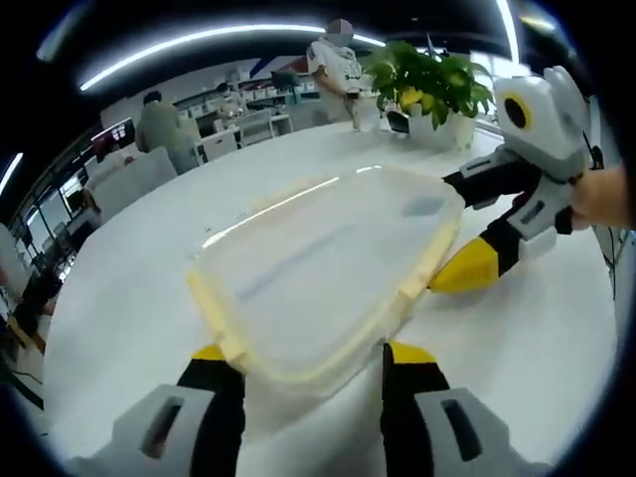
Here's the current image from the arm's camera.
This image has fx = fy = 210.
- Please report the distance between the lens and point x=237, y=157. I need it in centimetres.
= 64.0
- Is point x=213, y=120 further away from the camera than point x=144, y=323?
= Yes
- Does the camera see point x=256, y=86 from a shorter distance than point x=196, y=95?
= No
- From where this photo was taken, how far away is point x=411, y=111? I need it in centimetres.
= 42.6
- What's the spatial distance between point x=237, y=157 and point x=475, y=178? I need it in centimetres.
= 69.3
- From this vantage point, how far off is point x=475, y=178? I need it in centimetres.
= 13.4
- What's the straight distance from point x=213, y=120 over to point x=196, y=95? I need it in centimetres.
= 80.1
